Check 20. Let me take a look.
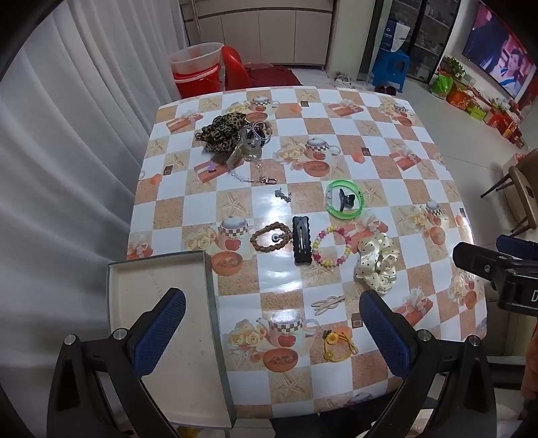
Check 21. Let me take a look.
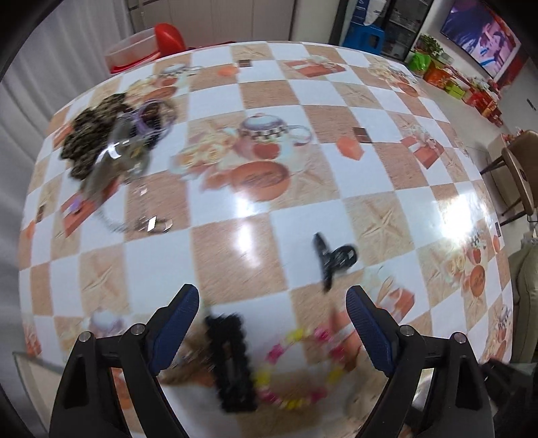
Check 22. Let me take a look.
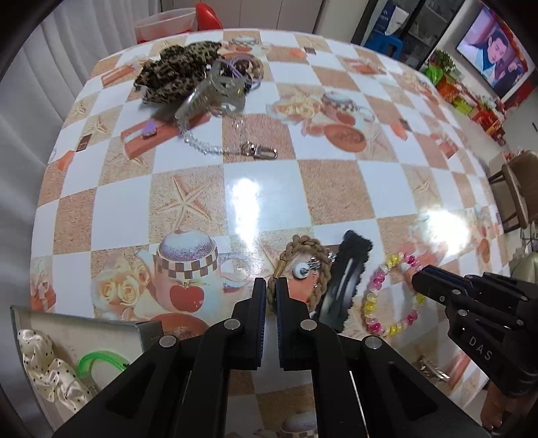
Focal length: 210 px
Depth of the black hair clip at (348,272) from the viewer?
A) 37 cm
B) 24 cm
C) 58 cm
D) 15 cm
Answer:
D
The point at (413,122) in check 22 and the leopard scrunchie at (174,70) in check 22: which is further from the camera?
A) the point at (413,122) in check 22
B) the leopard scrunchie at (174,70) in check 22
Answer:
A
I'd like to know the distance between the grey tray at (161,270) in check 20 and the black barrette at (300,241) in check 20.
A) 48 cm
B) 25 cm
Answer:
B
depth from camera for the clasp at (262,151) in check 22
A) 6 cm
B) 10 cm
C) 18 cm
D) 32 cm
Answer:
C
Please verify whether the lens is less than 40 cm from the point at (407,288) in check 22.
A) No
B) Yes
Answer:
B
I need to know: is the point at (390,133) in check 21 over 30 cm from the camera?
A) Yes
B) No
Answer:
B
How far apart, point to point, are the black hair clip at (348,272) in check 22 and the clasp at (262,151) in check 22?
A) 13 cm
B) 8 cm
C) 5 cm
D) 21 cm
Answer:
A
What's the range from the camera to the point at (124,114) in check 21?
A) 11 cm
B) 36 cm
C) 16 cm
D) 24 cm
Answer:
C
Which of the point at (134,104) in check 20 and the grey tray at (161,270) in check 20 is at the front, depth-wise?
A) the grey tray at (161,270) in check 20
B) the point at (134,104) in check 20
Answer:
A
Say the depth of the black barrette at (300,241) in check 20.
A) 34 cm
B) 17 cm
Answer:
A
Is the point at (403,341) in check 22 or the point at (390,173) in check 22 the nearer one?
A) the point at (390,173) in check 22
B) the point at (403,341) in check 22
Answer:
B
